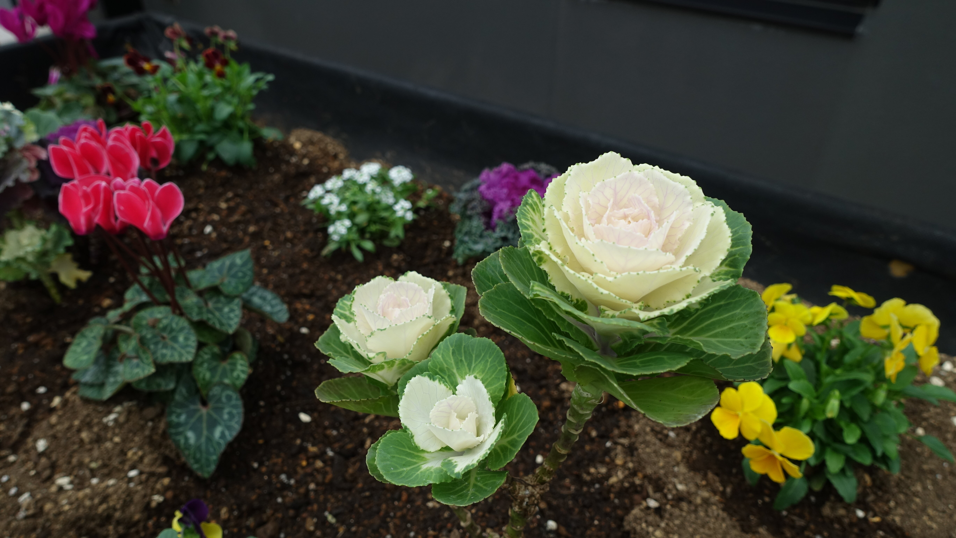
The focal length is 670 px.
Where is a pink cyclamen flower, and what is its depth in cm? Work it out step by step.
Location: (95, 154)
Endpoints: (50, 154), (138, 154)
Size in pixels = 138 − 50 = 88 px
Physical size ≈ 5.8 cm
Distance = focal length × physical size ÷ size in pixels = 670 × 5.8 ÷ 88 = 44.2 cm
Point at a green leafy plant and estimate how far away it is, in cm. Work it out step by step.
Location: (206, 100)
Endpoints: (167, 28), (246, 165)
Size in pixels = √((246 − 167)² + (165 − 28)²) = 158 px
Physical size ≈ 18.6 cm
Distance = focal length × physical size ÷ size in pixels = 670 × 18.6 ÷ 158 = 78.9 cm
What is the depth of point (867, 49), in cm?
63.2
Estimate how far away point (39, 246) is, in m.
0.61
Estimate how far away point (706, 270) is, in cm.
22.9
